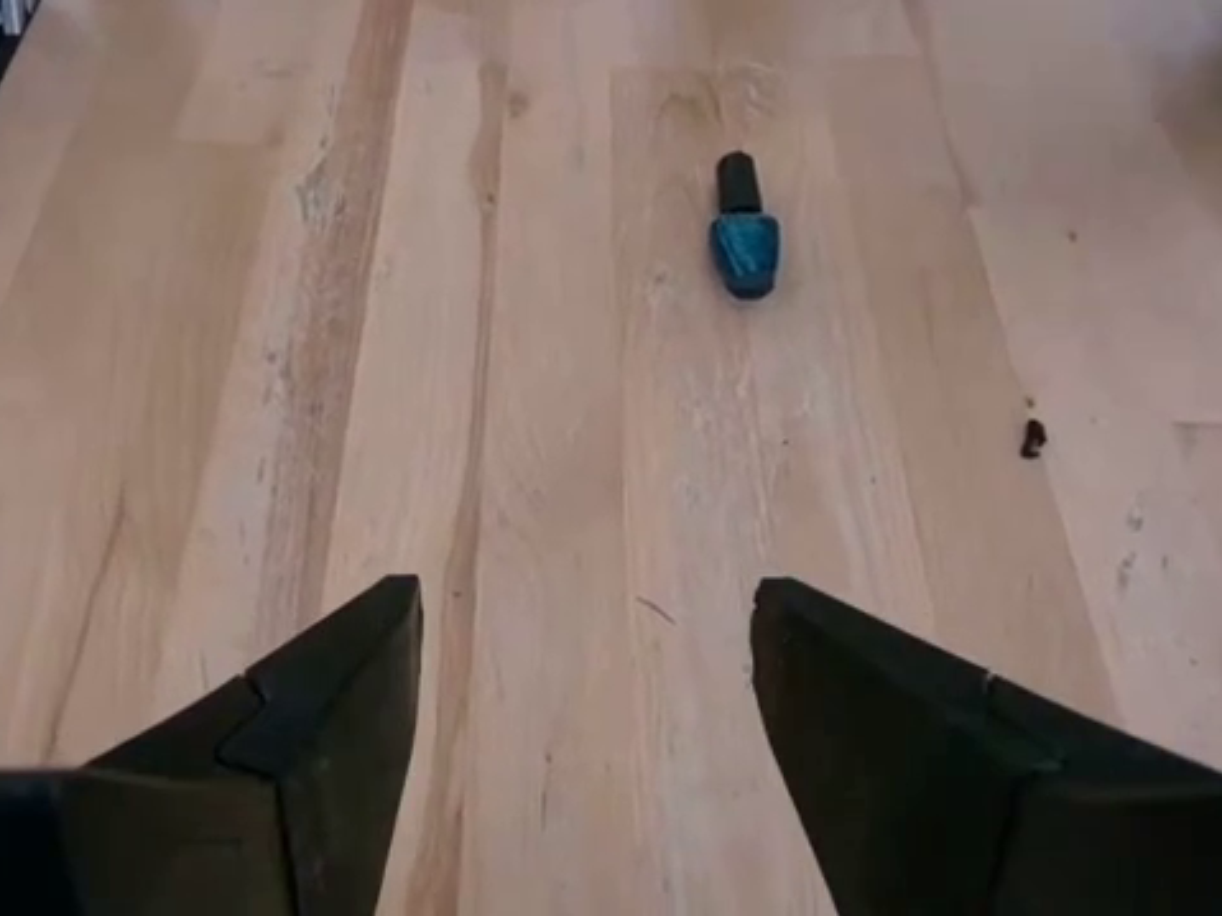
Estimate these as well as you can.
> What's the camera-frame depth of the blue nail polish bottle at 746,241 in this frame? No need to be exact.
30 cm
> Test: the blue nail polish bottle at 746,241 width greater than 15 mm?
Yep
